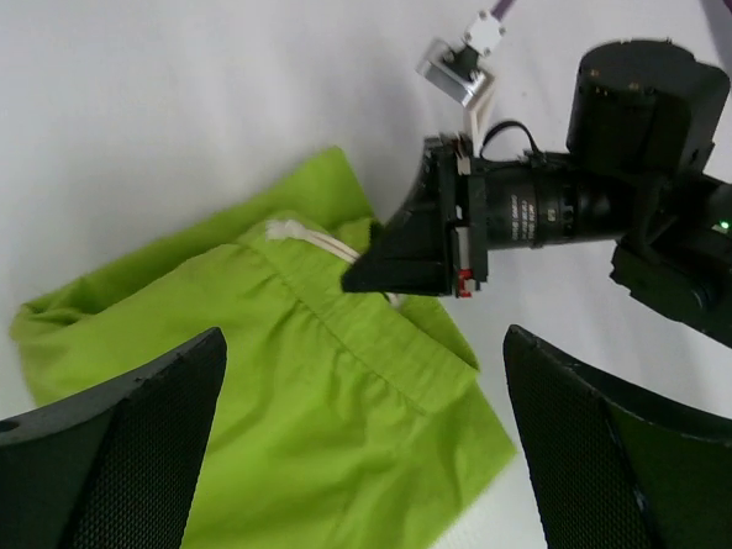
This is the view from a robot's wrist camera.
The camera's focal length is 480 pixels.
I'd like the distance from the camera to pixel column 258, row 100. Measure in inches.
Roughly 15.5in.

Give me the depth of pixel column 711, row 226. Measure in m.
Depth: 0.263m.

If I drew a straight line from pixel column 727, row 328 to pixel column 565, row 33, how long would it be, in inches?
Around 14.6in, point to point.

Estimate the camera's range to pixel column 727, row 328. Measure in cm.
Looks like 26.1cm.

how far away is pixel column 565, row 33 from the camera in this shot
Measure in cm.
Estimated at 50.1cm.

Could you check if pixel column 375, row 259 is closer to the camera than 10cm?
no

